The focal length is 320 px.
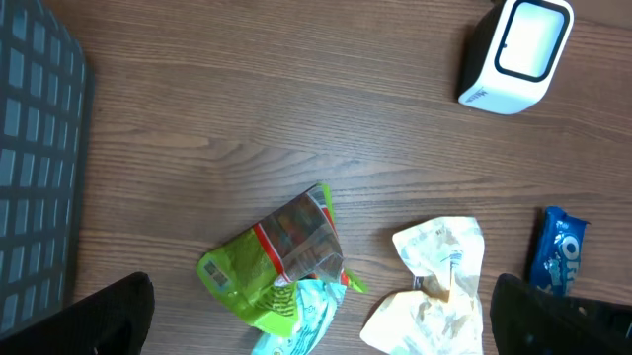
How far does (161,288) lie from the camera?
368 mm

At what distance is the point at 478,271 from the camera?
0.395 metres

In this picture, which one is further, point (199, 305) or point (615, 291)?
point (615, 291)

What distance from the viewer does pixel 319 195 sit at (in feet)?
1.245

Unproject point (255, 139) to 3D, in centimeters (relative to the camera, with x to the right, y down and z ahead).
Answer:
(-7.6, -4.8, 39.4)

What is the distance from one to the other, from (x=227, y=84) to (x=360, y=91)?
168 millimetres

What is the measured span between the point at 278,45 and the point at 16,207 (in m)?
0.310

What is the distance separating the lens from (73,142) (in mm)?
326

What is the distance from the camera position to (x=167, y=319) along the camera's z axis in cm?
36.7

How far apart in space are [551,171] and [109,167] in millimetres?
576

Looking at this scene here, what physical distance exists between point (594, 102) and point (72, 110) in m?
0.670

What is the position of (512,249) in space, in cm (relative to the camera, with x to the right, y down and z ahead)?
(26.3, 9.6, 43.1)

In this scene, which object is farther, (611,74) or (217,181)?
(611,74)

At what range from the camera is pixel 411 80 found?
42.7cm

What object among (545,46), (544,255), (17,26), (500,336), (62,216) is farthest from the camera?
(544,255)

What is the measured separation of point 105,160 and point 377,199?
329mm

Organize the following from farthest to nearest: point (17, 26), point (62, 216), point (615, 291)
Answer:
point (615, 291), point (62, 216), point (17, 26)

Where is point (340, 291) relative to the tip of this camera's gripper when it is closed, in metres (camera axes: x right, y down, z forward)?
(0.026, 0.090, 0.256)

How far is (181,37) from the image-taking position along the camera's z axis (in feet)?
1.280

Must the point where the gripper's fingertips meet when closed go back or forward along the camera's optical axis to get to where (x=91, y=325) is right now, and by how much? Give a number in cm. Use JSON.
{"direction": "back", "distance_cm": 2.7}

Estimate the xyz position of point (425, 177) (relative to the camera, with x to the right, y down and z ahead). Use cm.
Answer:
(14.1, -0.1, 42.0)

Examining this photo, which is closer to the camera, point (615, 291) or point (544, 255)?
point (544, 255)

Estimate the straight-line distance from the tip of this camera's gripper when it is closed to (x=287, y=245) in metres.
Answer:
0.252

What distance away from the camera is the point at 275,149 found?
396mm

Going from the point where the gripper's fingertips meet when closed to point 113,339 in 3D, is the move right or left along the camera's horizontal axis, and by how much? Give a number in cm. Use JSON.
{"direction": "left", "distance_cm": 5.0}

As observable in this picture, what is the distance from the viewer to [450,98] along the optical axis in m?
0.433

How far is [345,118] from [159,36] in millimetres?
248
